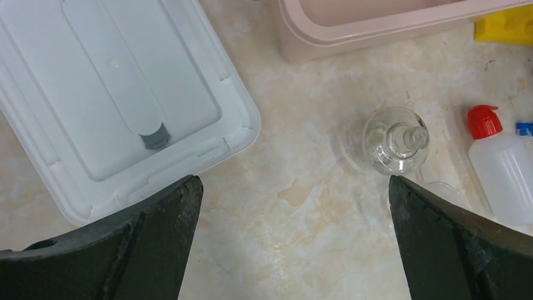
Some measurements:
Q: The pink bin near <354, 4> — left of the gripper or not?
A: No.
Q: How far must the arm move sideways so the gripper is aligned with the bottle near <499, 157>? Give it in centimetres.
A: Right by 24.3 cm.
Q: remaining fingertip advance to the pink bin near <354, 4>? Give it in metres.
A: Roughly 0.311 m.
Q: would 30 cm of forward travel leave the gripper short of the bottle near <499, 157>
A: No.
